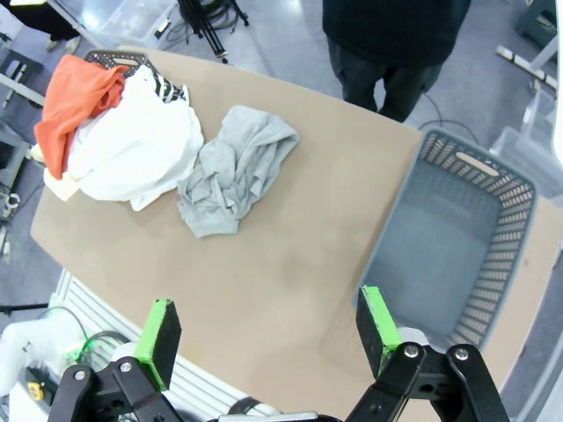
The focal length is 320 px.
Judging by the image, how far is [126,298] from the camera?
24.46 inches

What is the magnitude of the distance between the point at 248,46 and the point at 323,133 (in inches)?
53.62

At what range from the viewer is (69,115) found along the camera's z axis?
0.484 m

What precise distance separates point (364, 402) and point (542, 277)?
0.649 metres

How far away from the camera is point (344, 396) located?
20.59 inches

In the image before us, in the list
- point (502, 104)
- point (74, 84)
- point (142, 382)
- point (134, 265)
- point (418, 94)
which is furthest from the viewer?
point (502, 104)

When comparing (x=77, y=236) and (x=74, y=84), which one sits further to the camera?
(x=77, y=236)

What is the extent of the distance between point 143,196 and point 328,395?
53.2cm

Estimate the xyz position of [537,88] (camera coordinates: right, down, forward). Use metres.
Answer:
(1.486, -0.764, 1.307)

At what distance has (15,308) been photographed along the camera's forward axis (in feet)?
2.878

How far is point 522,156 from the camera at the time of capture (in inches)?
49.89

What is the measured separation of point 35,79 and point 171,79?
2.483 meters

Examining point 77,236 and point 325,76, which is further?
point 325,76

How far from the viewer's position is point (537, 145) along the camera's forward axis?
3.809 ft

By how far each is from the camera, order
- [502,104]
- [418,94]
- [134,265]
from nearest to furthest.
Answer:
[134,265] < [418,94] < [502,104]

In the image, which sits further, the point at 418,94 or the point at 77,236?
the point at 418,94

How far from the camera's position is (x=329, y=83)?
1524 millimetres

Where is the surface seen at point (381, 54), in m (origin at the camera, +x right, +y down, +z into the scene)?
(0.233, -0.389, 0.658)

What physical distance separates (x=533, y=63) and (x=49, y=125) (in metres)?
2.217

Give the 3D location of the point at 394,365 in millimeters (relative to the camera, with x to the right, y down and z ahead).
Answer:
(34, 44, 86)

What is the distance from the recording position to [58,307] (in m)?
0.801

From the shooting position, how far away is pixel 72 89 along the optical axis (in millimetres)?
496

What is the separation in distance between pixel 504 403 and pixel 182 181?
179.9 cm
